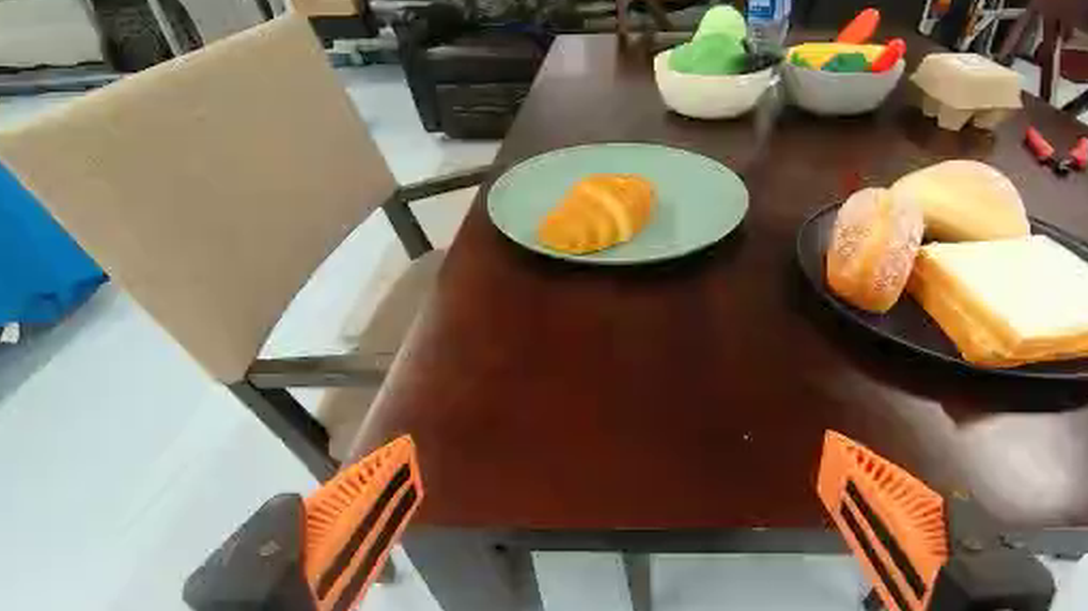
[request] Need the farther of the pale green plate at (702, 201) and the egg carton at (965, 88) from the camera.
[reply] the egg carton
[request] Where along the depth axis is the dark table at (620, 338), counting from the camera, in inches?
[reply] 14.8 inches
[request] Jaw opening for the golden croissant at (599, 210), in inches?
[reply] 2.9 inches
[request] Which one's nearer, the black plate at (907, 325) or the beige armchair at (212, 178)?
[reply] the black plate
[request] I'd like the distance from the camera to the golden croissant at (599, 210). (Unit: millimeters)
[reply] 446 millimeters
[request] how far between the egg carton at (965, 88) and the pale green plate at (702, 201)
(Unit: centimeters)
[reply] 42.6 centimeters
